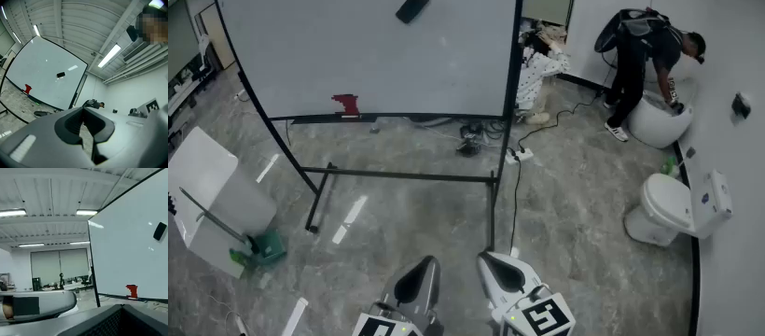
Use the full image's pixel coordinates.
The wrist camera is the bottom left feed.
I need the actual distance from pixel 43,218 to the eraser located at 159,231, not the on-screen one. Measure in feet. Reply in plain English.
Measured in 3D, the distance from pixel 43,218 to the eraser located at 159,231 is 11.0 feet.
what is distance of the eraser located at 159,231 to the camera
Measure in feet. Reply in plain English.
In camera coordinates, the eraser located at 159,231 has a depth of 1.8 feet.
At what distance from the camera does pixel 59,239 appear in feet? Reply in plain English.
The distance from the camera to pixel 59,239 comes out to 14.9 feet.
Pick the farther one: pixel 85,215 or pixel 144,183. Reply in plain English.
Of pixel 85,215 and pixel 144,183, the more remote from the camera is pixel 85,215.
Order pixel 137,250 and pixel 41,314 by distance to the camera: which is closest? Reply in plain English.
Between pixel 137,250 and pixel 41,314, the one that comes first in depth is pixel 41,314.
